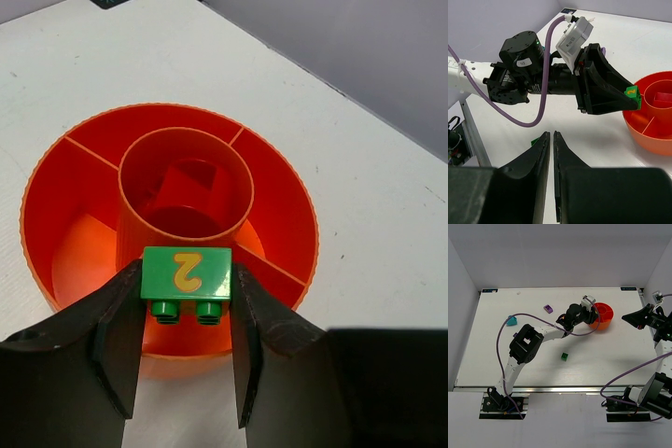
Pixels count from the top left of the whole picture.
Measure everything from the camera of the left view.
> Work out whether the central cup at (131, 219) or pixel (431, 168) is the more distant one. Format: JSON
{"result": "pixel (431, 168)"}
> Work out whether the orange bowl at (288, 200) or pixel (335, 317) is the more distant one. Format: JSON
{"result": "pixel (335, 317)"}
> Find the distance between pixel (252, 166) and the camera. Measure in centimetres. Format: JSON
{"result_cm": 23.4}
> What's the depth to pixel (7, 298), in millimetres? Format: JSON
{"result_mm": 230}
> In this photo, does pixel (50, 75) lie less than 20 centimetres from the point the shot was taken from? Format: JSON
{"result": false}
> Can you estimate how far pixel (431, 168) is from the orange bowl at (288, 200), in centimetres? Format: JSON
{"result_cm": 25.9}
